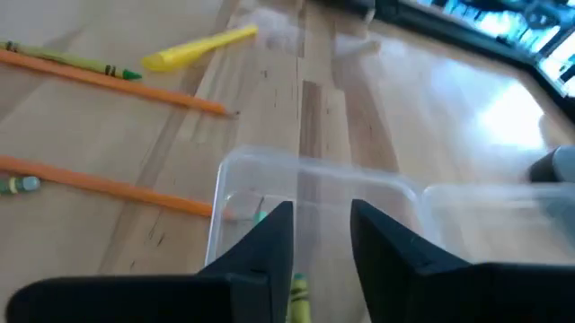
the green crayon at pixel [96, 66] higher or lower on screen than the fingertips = higher
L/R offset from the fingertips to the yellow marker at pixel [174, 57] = 10.9 centimeters left
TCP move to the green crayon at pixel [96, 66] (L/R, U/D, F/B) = 15.5 centimeters left, 4.7 centimeters up, 12.7 centimeters forward
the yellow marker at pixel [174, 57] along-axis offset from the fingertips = 15.9 centimeters
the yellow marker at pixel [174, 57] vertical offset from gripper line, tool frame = 5.2 centimeters up
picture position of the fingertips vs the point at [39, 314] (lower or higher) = higher
